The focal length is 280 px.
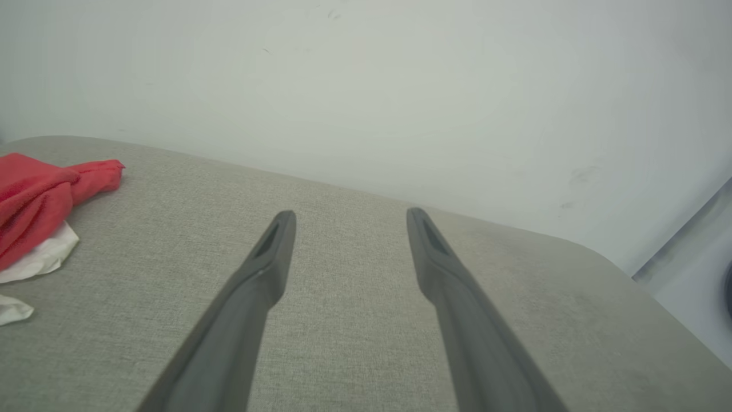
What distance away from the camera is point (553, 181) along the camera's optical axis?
0.737 m

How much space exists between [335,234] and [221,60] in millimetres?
421

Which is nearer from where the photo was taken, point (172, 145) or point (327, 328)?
point (327, 328)

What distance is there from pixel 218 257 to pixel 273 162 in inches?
15.56

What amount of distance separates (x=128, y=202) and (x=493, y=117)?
2.191 ft

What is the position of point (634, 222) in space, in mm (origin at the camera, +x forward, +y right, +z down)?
(850, 857, 81)

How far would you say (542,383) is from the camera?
0.166ft

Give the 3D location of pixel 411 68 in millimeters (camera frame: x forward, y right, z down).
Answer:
(561, 95, -259)

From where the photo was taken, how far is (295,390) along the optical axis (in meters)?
0.192

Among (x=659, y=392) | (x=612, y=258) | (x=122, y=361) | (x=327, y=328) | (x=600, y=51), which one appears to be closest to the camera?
(x=122, y=361)

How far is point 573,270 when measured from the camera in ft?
1.546

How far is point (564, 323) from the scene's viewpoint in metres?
0.333

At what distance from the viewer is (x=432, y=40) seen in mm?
538

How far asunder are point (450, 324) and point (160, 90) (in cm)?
67.5

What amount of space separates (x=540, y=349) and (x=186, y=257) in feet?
1.201

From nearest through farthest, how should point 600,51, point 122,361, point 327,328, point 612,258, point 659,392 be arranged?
1. point 122,361
2. point 327,328
3. point 659,392
4. point 600,51
5. point 612,258

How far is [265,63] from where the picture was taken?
0.530 metres

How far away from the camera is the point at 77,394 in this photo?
0.153m

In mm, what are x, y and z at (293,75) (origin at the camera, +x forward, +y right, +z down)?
(544, -139, -239)

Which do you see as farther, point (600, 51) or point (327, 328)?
point (600, 51)

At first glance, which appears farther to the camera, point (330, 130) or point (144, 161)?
point (330, 130)

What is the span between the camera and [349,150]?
634mm

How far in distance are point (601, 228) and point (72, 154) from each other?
1238 millimetres
